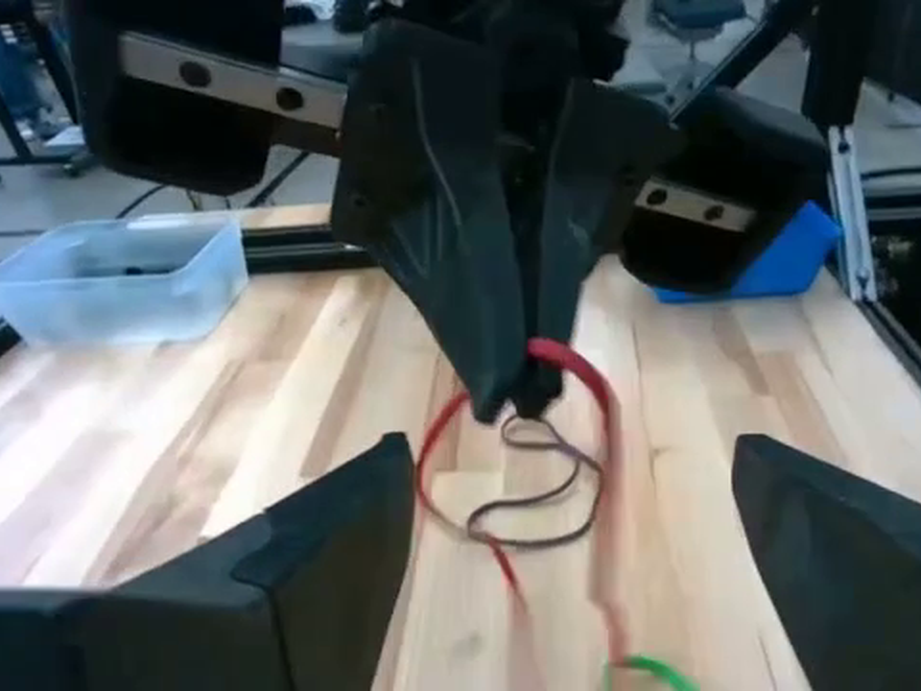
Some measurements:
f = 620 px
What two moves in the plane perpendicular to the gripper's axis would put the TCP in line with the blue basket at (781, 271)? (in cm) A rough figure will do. In the tool frame, pointing the fingers straight at the blue basket at (781, 271) calls for a shift of 20 cm to the right and 5 cm down.
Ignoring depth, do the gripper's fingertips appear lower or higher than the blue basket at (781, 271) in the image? In the image, the gripper's fingertips appear lower than the blue basket at (781, 271).
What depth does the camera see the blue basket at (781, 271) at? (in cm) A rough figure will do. The depth of the blue basket at (781, 271) is 50 cm.
